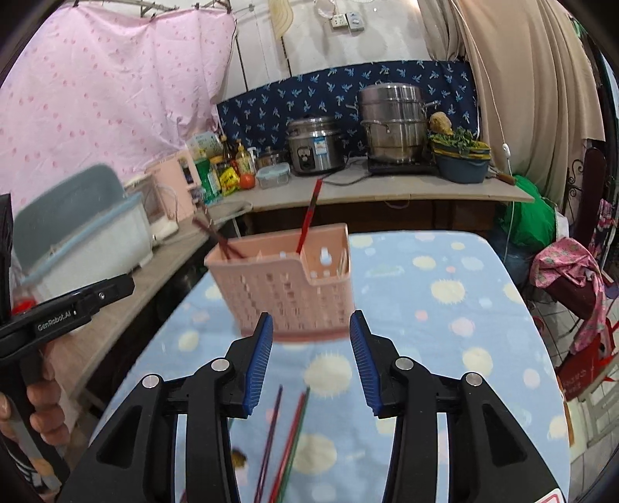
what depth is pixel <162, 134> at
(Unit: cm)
80.7 centimetres
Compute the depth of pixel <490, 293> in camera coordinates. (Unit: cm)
31.9 centimetres
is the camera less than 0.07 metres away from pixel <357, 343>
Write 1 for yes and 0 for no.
0
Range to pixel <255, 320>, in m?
0.331 metres
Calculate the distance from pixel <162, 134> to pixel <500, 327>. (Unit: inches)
50.0 inches
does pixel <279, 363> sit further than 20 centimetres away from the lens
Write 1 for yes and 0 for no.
1
